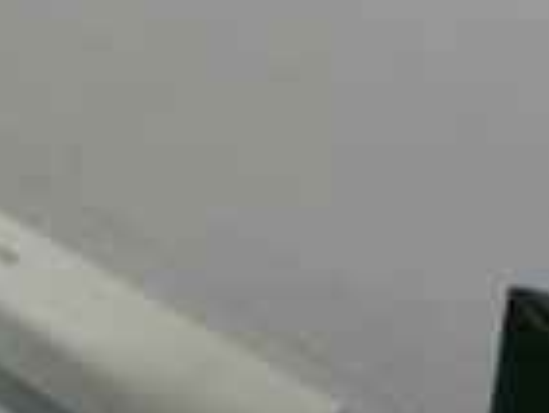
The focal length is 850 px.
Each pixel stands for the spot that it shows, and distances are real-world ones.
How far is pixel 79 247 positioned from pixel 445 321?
0.078 m

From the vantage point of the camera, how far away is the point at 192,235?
7.33 inches

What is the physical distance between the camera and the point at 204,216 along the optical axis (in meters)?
0.191

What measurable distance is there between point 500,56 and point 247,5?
73mm

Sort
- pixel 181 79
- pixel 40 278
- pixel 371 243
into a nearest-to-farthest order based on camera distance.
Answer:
pixel 40 278 < pixel 371 243 < pixel 181 79

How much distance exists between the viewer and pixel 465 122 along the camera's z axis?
0.228m

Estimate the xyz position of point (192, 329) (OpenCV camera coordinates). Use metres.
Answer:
(-0.014, 0.020, 0.138)

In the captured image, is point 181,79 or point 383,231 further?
point 181,79

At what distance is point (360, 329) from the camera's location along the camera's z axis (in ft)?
0.564

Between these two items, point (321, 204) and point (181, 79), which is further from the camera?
point (181, 79)

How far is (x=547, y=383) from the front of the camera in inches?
3.66

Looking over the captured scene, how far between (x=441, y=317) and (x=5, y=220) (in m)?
0.089

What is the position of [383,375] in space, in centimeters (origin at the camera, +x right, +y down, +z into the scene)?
(2.0, 3.3, 16.4)

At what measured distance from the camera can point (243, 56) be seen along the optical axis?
0.240 m

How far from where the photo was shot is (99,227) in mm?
184

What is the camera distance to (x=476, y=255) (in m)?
0.192

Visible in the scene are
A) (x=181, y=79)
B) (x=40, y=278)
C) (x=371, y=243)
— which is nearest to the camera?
(x=40, y=278)

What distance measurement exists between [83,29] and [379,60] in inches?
3.28

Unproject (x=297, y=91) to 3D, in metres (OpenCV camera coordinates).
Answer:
(0.005, -0.030, 0.230)

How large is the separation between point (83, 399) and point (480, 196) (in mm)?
111

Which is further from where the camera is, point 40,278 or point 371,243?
point 371,243

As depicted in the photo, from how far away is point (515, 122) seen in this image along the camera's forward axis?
23.0 cm
